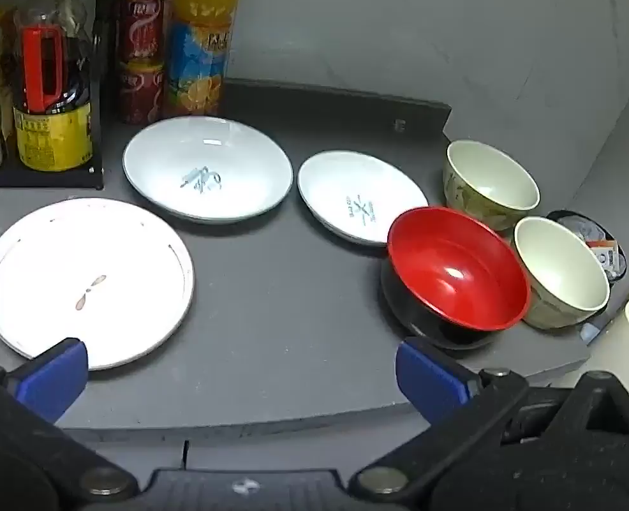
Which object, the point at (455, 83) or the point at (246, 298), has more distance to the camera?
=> My answer is the point at (455, 83).
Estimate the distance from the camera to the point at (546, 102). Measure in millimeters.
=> Estimated at 856 mm.
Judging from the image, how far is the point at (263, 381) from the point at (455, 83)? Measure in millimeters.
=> They're about 624 mm apart.
